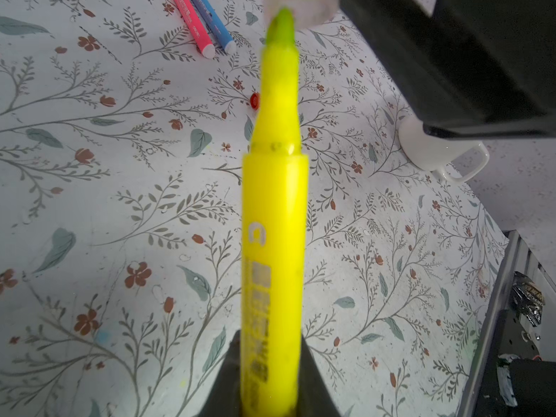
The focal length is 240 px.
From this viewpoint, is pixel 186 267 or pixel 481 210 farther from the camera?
pixel 481 210

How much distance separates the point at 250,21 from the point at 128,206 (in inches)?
11.90

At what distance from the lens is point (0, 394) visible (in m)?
0.12

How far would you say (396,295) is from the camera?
27.7 centimetres

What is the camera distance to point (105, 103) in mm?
197

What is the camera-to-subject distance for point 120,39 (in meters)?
0.23

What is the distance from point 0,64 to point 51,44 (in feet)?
0.13

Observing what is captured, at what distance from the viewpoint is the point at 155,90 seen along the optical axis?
0.22 metres

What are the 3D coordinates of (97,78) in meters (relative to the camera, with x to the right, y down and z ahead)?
(-0.157, -0.106, 0.201)

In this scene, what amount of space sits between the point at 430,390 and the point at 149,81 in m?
0.40

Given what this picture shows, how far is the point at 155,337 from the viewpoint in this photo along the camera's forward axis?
0.16m

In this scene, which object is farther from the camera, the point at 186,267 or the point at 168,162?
the point at 168,162

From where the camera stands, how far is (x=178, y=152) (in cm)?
21.3

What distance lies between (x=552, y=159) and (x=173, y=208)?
0.61m

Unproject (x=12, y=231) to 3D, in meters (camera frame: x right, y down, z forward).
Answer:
(-0.164, 0.013, 0.142)

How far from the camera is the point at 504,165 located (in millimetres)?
471
